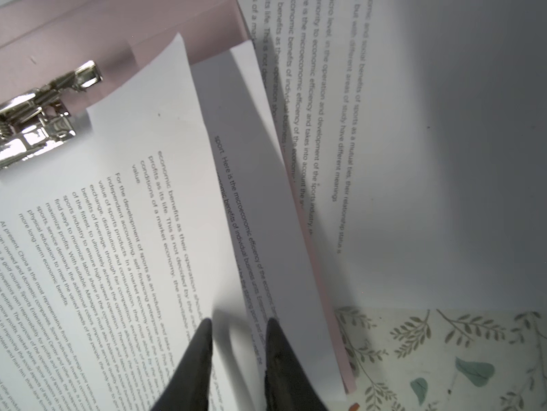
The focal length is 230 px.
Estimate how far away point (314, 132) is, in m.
0.128
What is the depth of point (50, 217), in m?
0.133
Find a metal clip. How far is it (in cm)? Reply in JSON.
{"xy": [24, 127], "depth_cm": 11.9}
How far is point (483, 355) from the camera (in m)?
0.158
